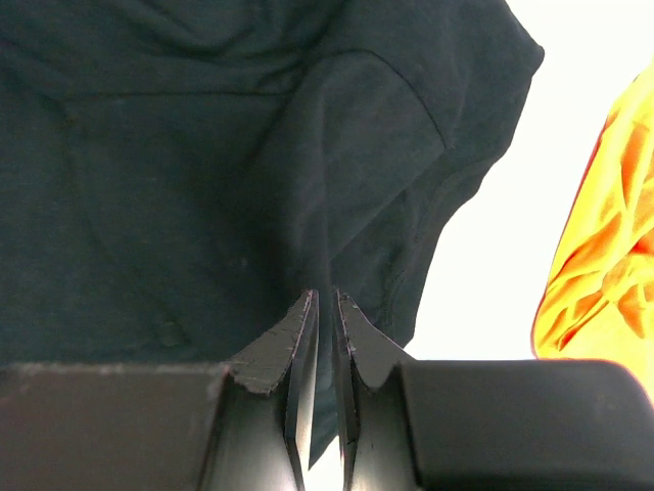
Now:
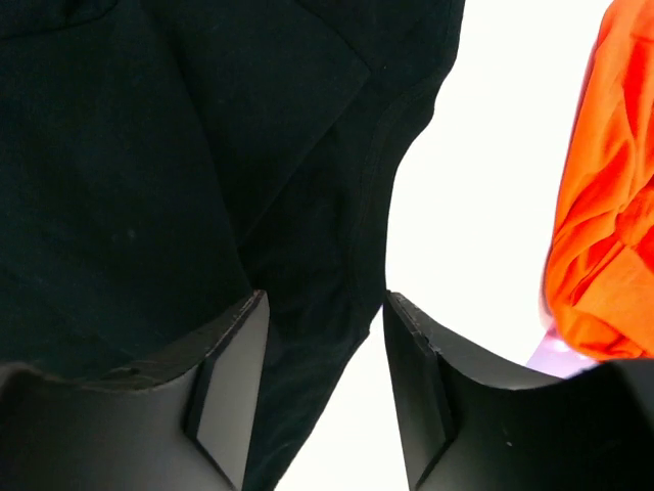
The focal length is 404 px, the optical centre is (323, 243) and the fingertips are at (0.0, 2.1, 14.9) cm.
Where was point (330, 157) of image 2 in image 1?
[397, 213]
